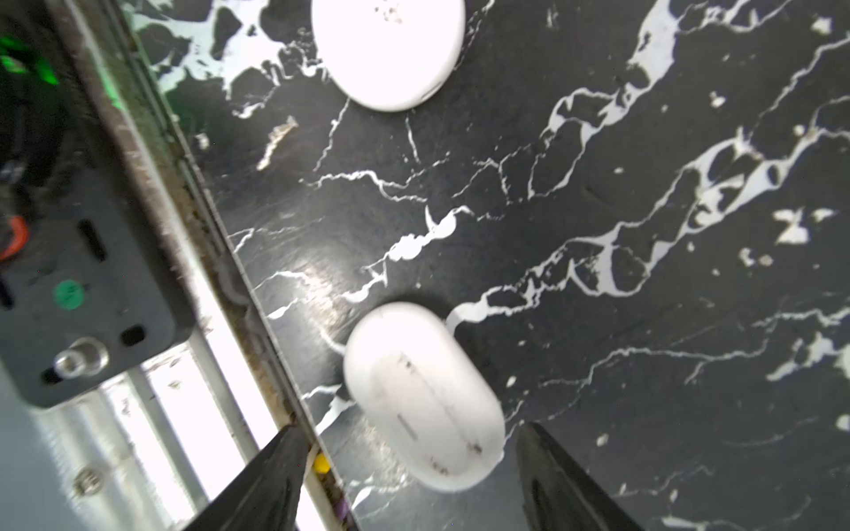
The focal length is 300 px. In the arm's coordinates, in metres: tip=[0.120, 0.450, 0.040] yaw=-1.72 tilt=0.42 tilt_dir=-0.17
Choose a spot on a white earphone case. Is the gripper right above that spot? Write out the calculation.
White earphone case: at (423, 394)
Going straight down, the gripper lands at: (413, 432)
Offset right in the picture ≈ 0.003 m
Offset up in the picture ≈ 0.012 m
Picture right, in the arm's axes = (cos(yaw), sin(yaw)) = (cos(-1.72), sin(-1.72)) = (-0.149, -0.989)
Picture up, in the arm's axes = (-sin(yaw), cos(yaw)) = (0.989, -0.149)
Move = offset right × picture right + offset up × picture up = 0.003 × (-0.149, -0.989) + 0.012 × (0.989, -0.149) = (0.011, -0.005) m
Target = tip + move = (0.120, 0.450) + (0.011, -0.005) = (0.131, 0.445) m
Distance to move = √(0.011² + (-0.005)²) = 0.012 m
Lined up (within 0.02 m)? 0.012 < 0.02, so yes
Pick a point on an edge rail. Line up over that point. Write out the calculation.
Edge rail: at (220, 276)
Going straight down, the gripper lands at: (413, 432)
Offset right in the picture ≈ -0.078 m
Offset up in the picture ≈ 0.046 m
Picture right, in the arm's axes = (cos(yaw), sin(yaw)) = (cos(-1.72), sin(-1.72)) = (-0.149, -0.989)
Picture up, in the arm's axes = (-sin(yaw), cos(yaw)) = (0.989, -0.149)
Move = offset right × picture right + offset up × picture up = -0.078 × (-0.149, -0.989) + 0.046 × (0.989, -0.149) = (0.057, 0.070) m
Target = tip + move = (0.120, 0.450) + (0.057, 0.070) = (0.177, 0.520) m
Distance to move = √(0.057² + 0.070²) = 0.090 m
Already lined up (within 0.02 m)? 0.090 ≥ 0.02, so no
